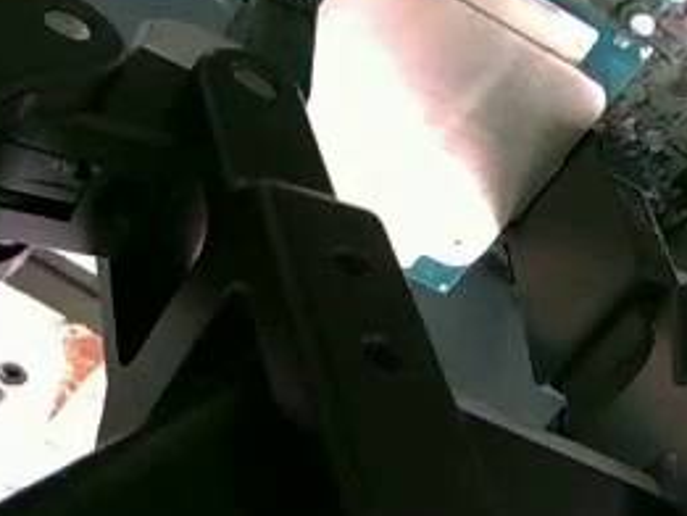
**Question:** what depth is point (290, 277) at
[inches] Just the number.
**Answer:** 3.2

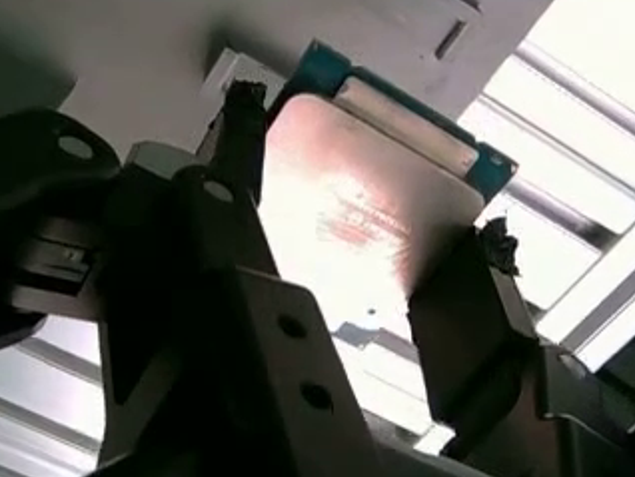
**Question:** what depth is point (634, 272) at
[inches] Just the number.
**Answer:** 11.6

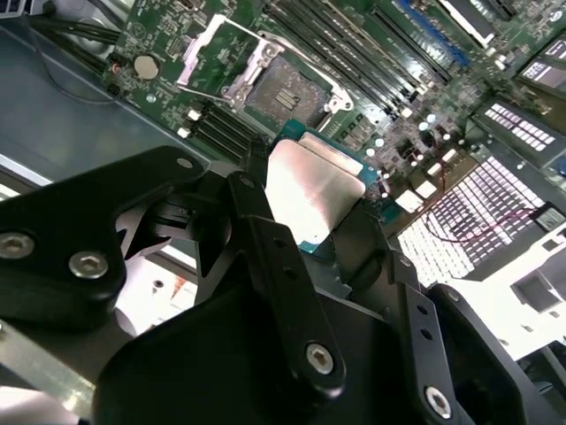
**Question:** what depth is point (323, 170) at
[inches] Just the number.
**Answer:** 5.5

